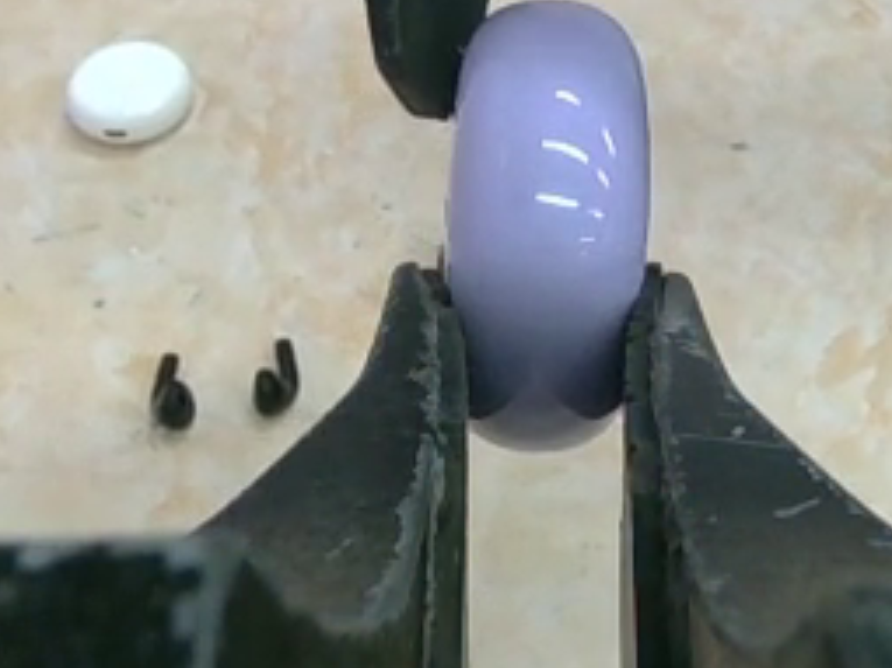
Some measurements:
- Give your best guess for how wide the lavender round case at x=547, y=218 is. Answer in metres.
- I'd say 0.020 m.
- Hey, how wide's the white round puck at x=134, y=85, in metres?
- I'd estimate 0.049 m.
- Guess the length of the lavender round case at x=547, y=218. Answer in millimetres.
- around 46 mm
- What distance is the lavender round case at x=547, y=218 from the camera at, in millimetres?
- About 130 mm from the camera.
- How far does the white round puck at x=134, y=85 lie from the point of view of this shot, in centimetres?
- The depth is 54.4 cm.
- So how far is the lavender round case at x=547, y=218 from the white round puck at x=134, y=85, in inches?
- I'd say 17.6 in.
